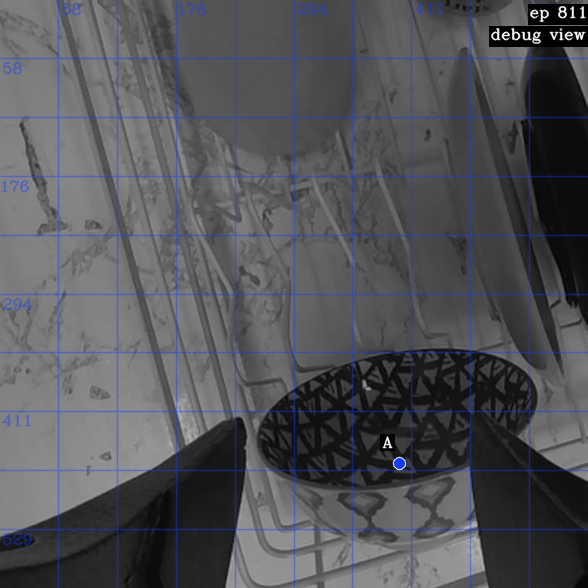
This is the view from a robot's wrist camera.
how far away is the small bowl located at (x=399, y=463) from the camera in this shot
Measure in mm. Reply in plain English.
In this image, the depth of the small bowl located at (x=399, y=463) is roughly 270mm.
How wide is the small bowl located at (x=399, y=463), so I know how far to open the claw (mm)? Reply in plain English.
For the small bowl located at (x=399, y=463), the width is 103mm.
